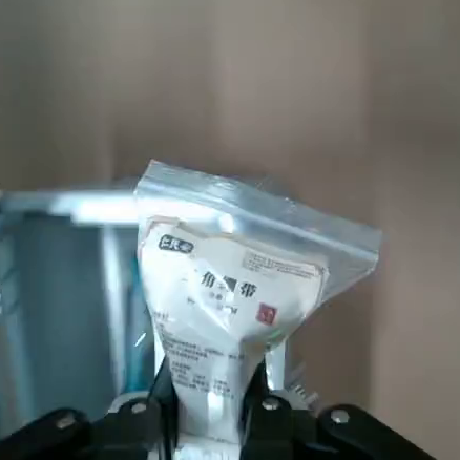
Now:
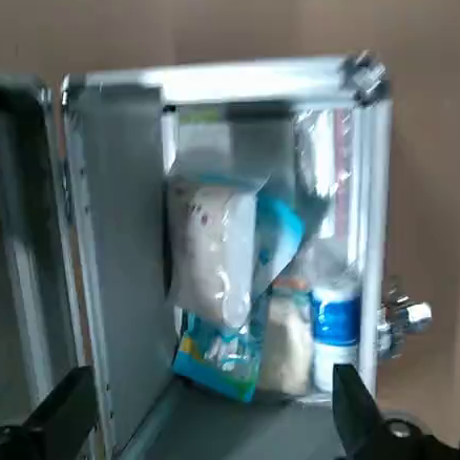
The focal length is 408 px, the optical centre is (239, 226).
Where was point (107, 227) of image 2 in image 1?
[33, 322]
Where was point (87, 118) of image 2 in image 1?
[10, 232]
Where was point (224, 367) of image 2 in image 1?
hidden
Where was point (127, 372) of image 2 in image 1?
hidden
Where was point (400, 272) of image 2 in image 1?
[311, 349]
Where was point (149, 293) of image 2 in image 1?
[82, 370]
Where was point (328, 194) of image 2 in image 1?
hidden
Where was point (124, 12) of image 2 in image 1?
[63, 113]
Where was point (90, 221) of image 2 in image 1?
[14, 321]
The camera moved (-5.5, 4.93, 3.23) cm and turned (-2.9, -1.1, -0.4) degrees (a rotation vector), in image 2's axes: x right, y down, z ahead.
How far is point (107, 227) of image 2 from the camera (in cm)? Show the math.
Same point in image 1: (33, 322)
Lens distortion: small
Corrected for the turn = (33, 322) rotated by (2.9, 1.1, 0.4) degrees = (44, 298)
Disparity in y = 298 - 227 = 71 px
Pixels from centre = 298 - 226 = 72 px
Depth = (focal length * move down - pixels from centre * move ahead) / disparity = (408 * 4.93 - 72 * 3.23) / 71 = (2011.44 - 232.56) / 71 = 1778.88 / 71 = 25.1 cm
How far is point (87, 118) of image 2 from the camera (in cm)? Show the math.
Same point in image 1: (10, 232)
Lens distortion: small
Corrected for the turn = (10, 232) rotated by (2.9, 1.1, 0.4) degrees = (20, 210)
Disparity in y = 210 - 118 = 92 px
Pixels from centre = 210 - 226 = -16 px
Depth = (focal length * move down - pixels from centre * move ahead) / disparity = (408 * 4.93 - (-16) * 3.23) / 92 = (2011.44 - (-51.68)) / 92 = 2063.12 / 92 = 22.4 cm
